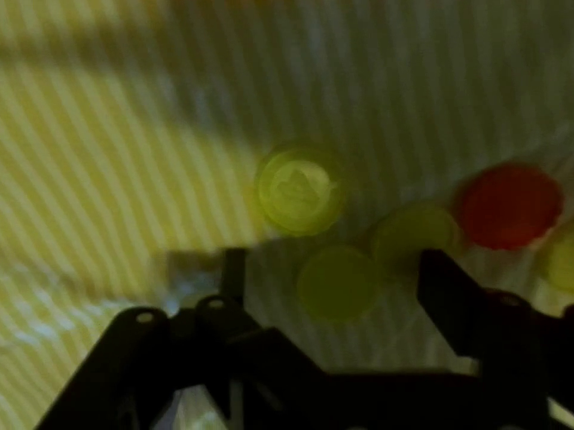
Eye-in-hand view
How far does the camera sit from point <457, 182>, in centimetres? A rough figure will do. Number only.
15

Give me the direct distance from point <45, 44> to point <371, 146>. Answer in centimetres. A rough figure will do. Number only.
11

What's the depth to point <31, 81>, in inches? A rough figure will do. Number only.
5

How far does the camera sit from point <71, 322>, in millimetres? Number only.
167

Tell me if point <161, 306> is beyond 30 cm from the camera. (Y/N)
N

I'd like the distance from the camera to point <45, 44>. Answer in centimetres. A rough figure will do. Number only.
13

